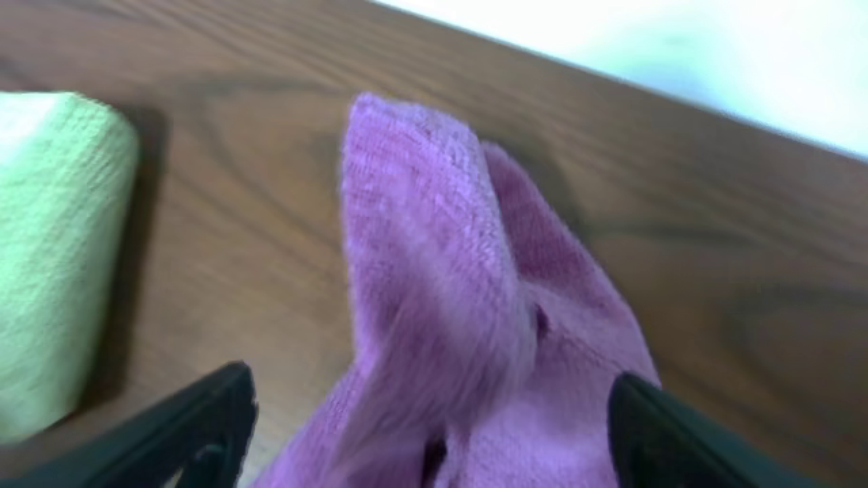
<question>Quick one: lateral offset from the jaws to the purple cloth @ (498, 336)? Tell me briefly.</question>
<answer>Probably 0.8 inches right.</answer>
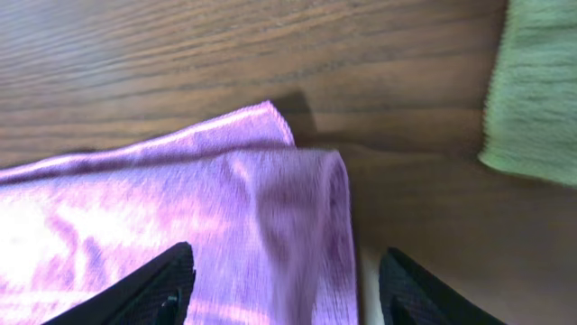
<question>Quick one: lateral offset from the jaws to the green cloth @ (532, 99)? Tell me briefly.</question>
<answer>Probably 3.6 inches right.</answer>
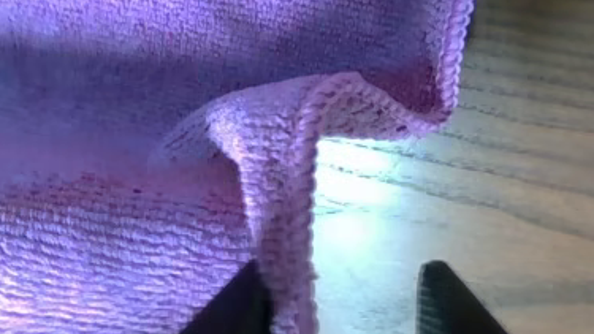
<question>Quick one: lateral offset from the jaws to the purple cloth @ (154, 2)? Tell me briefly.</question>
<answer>Probably 1.8 inches left.</answer>
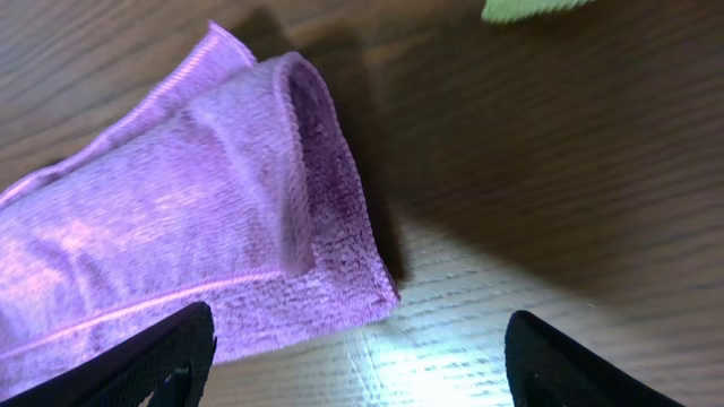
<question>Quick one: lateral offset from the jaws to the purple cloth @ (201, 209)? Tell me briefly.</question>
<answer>Probably 2.4 inches left.</answer>
